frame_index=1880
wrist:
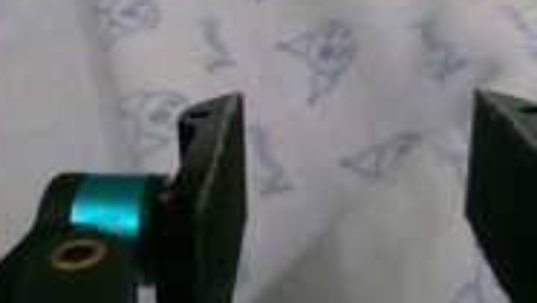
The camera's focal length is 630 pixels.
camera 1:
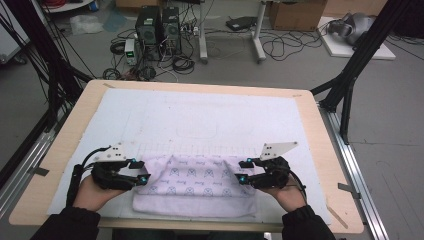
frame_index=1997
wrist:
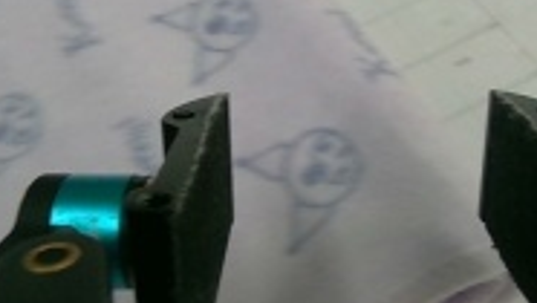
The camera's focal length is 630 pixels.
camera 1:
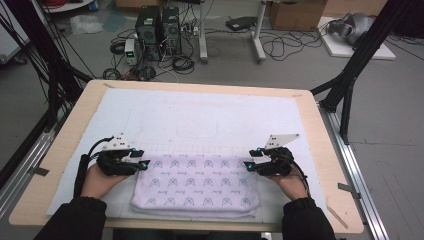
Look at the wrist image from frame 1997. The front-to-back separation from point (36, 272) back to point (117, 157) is 9.6 centimeters.
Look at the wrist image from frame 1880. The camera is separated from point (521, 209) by 8.6 centimeters.
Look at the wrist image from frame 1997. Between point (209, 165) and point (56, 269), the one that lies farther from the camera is point (209, 165).
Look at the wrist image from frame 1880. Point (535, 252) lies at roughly 8.2 centimeters from the camera.
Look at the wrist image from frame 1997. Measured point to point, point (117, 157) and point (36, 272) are 9.8 centimeters apart.
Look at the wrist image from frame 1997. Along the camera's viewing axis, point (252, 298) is 14.0 centimeters out.
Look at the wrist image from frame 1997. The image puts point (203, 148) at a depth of 8.8 centimeters.
